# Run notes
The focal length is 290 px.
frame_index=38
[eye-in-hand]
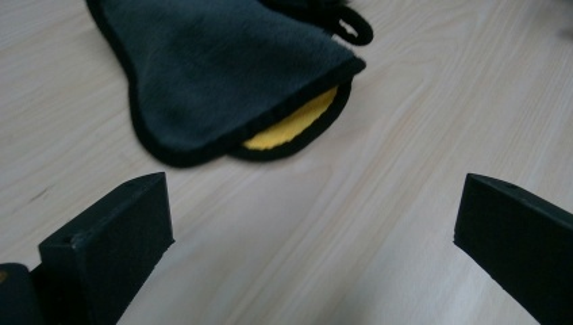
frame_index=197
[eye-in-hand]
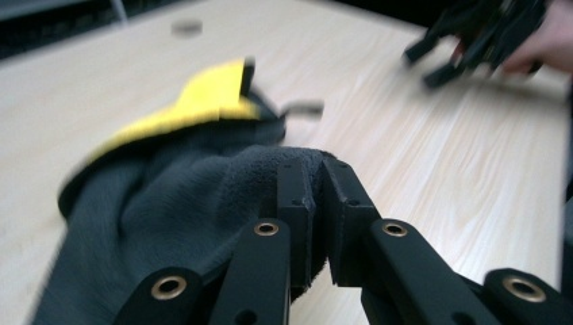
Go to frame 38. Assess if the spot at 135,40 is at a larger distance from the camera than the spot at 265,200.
yes
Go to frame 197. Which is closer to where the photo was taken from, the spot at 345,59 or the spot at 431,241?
Should be the spot at 431,241.
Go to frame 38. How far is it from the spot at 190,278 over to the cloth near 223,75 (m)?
I get 0.12 meters.
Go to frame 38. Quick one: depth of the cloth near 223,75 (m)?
Depth: 0.19 meters.
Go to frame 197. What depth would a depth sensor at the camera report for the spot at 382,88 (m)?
It's roughly 0.37 meters from the lens.
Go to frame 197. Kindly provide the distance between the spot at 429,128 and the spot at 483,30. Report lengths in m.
Somewhere around 0.12 meters.
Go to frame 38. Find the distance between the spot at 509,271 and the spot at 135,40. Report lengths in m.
Roughly 0.24 meters.
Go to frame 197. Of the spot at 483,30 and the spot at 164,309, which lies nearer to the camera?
The spot at 164,309 is in front.
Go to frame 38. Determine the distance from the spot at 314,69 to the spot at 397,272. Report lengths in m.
It's about 0.12 meters.
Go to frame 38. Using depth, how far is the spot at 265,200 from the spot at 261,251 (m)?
Best guess: 0.03 meters.
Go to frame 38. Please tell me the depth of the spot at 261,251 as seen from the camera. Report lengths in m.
Its depth is about 0.15 meters.
